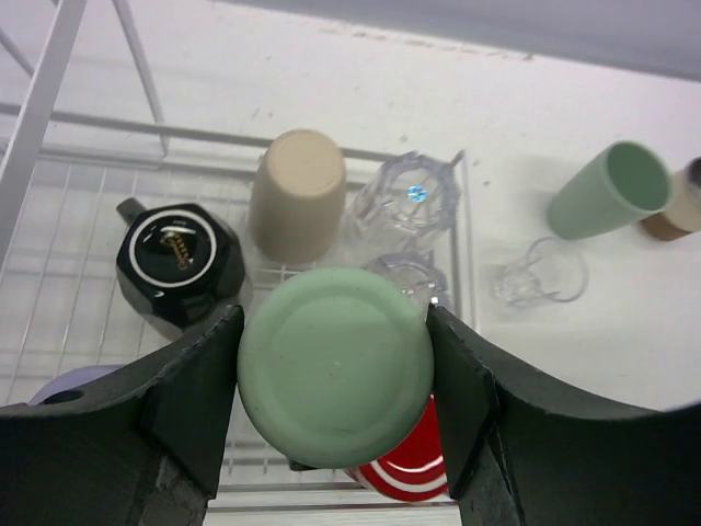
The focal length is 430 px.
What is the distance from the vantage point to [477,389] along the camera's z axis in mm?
83

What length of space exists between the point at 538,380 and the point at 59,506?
3.24 inches

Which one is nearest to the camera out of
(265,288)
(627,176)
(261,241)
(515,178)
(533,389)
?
(533,389)

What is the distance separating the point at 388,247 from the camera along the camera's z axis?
327mm

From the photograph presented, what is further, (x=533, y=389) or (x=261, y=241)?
(x=261, y=241)

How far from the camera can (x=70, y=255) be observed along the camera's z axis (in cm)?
37.3

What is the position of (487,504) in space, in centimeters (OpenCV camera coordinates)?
(2.5, 4.5, 8.0)

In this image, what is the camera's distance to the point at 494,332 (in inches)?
17.15

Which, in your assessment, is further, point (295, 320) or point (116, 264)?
point (116, 264)

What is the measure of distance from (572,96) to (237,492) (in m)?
0.602

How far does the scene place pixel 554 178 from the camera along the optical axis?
0.513 meters

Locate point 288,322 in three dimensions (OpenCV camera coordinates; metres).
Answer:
(-0.020, 0.016, 0.122)

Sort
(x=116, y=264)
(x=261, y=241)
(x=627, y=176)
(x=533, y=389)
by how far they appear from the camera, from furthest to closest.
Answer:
(x=627, y=176), (x=261, y=241), (x=116, y=264), (x=533, y=389)

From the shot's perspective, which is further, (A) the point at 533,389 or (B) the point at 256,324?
(B) the point at 256,324

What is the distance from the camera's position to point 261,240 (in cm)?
33.9

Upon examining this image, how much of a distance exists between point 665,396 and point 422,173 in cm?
37.9

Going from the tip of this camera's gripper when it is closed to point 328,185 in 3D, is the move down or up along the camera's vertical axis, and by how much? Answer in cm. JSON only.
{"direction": "up", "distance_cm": 7.7}

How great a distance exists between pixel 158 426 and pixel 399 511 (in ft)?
1.119

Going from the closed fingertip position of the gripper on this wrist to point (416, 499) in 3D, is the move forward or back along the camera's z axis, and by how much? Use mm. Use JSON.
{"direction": "forward", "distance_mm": 104}

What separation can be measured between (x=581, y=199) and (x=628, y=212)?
0.047 m

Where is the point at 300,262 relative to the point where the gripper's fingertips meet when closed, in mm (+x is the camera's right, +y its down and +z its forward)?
(-39, -28, 209)

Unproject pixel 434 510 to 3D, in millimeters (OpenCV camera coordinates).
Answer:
(68, 214, 373)

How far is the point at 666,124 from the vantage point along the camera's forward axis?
0.585 metres

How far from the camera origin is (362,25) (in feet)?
1.719

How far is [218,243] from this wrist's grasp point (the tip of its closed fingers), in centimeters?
12.5

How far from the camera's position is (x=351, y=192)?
44.6cm

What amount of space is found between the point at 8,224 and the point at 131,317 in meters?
0.122
